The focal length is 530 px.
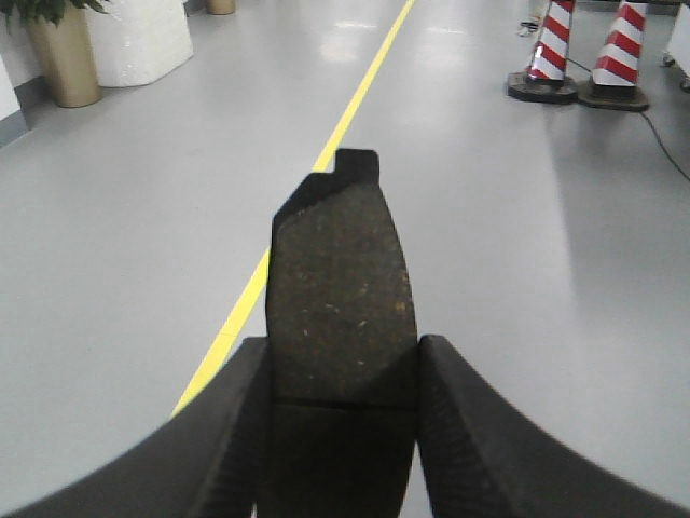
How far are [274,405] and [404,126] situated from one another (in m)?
2.63

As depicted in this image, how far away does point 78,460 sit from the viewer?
1218 mm

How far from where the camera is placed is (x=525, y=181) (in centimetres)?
221.9

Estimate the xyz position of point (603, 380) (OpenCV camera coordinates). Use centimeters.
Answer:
(67.8, 35.7, 139.7)

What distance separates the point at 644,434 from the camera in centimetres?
126.8

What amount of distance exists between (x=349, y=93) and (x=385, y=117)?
1.260 ft

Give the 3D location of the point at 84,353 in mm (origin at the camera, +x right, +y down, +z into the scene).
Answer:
(-709, 302, 1474)

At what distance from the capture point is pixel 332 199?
0.14 m

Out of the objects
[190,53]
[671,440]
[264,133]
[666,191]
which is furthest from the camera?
[190,53]

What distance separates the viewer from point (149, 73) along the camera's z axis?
3061 mm

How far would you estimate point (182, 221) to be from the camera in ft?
6.51

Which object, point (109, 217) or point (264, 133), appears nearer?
point (109, 217)

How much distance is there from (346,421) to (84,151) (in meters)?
2.64

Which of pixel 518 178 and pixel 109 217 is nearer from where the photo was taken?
pixel 109 217

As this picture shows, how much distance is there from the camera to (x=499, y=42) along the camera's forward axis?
12.453 feet

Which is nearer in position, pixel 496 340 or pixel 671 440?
pixel 671 440

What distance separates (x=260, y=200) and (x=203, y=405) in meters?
2.04

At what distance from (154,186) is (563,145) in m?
1.84

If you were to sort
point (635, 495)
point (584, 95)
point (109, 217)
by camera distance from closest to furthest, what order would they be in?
1. point (635, 495)
2. point (109, 217)
3. point (584, 95)

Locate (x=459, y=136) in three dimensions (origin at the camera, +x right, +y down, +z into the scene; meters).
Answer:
(0.562, -0.514, 2.564)

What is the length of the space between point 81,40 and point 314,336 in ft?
10.02

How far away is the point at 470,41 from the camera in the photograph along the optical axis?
3822 mm

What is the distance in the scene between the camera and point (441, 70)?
3.32m
